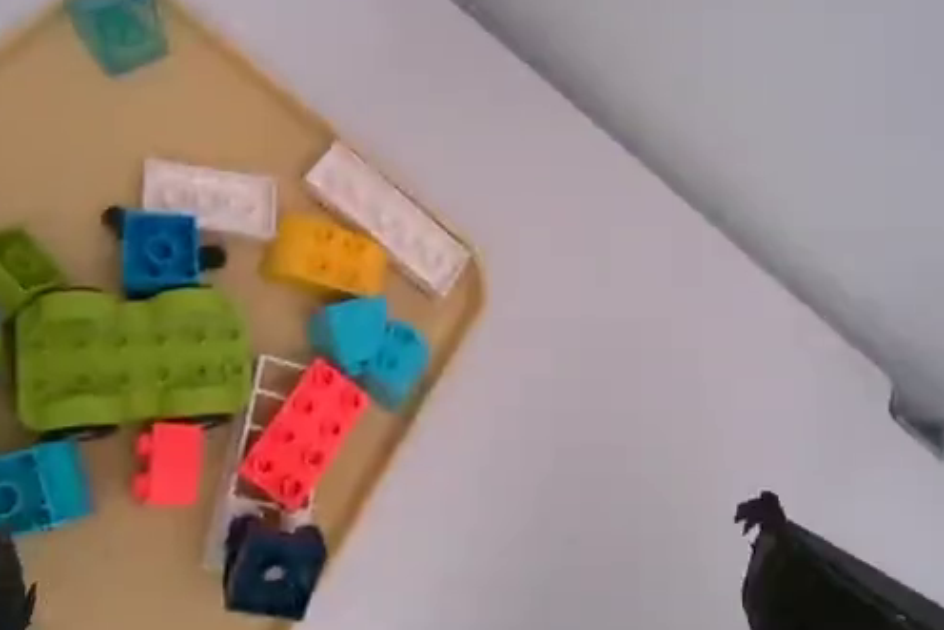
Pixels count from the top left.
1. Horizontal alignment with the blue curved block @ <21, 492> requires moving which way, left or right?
left
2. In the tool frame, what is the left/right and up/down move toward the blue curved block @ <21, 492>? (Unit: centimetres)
left: 14.1 cm and down: 12.2 cm
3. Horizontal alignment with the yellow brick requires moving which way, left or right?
left
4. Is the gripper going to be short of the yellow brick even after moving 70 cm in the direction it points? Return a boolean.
false
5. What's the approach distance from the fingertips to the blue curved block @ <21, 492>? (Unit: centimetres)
~15.3 cm
